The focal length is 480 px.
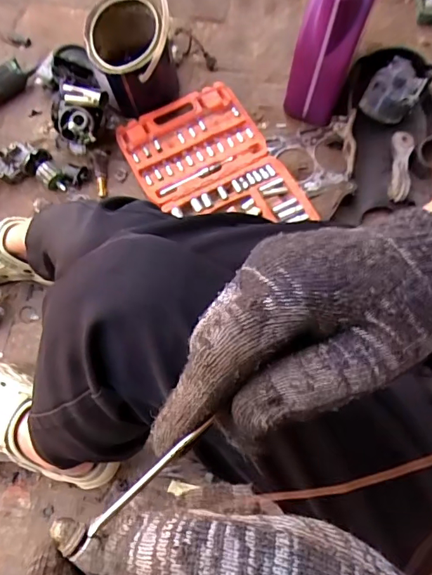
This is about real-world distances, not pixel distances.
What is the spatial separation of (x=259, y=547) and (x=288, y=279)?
9.2 centimetres

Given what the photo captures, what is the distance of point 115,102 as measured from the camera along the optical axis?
35.17 inches

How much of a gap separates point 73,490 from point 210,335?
64.0 centimetres

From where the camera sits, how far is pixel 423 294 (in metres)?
0.194

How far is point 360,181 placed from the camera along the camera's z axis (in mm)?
867

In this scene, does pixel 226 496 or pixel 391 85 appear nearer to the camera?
pixel 226 496

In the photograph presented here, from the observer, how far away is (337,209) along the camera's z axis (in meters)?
0.849

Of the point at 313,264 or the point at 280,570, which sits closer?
the point at 280,570

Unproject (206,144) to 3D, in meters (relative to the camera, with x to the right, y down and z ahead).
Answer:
(-0.018, -0.262, 0.890)

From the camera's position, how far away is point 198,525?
14.8cm

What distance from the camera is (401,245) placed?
0.203m

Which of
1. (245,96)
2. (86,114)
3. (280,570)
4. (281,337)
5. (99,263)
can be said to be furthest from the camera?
(245,96)

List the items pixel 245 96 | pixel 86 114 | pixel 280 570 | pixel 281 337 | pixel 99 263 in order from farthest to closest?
pixel 245 96 → pixel 86 114 → pixel 99 263 → pixel 281 337 → pixel 280 570

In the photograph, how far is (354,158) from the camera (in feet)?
2.794

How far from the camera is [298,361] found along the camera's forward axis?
0.192 meters

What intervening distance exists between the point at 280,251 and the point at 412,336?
61 millimetres

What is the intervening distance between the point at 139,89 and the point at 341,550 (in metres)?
0.859

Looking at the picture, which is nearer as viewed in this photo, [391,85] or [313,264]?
[313,264]

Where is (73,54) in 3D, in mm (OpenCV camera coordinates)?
(-264, -432, 886)

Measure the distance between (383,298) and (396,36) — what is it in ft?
3.653

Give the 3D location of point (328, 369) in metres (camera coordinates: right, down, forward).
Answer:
(0.043, 0.032, 0.188)

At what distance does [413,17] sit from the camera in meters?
1.074

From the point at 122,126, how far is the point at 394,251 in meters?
0.786
